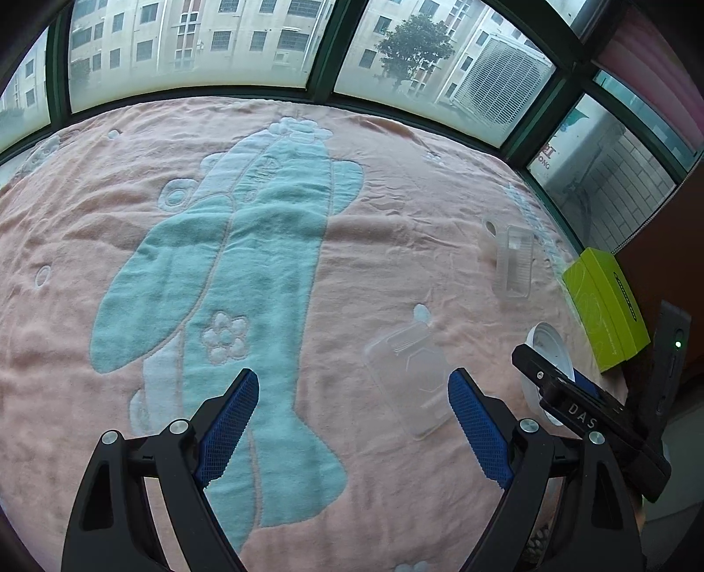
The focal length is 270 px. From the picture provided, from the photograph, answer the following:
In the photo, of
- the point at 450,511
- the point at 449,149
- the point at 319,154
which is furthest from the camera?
the point at 449,149

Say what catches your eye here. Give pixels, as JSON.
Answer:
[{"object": "clear plastic tray", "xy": [407, 379]}]

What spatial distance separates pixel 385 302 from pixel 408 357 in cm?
5.2

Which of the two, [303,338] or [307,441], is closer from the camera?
[307,441]

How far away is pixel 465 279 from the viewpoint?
0.955 feet

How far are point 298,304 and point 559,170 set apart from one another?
3.590 feet

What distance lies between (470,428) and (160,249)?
256 millimetres

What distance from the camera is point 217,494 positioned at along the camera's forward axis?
12.2 centimetres

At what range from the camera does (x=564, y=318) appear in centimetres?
33.6

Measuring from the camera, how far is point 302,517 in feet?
0.428

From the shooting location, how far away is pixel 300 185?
285mm

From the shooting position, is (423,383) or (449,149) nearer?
(423,383)

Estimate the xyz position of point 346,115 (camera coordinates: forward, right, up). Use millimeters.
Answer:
(438, -10, 358)

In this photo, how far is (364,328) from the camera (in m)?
0.219

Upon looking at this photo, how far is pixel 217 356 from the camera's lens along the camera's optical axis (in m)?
0.171

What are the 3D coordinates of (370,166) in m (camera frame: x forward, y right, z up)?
(0.353, 0.027, 0.189)

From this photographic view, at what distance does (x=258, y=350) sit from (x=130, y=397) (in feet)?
0.344

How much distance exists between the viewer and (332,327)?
0.691 feet
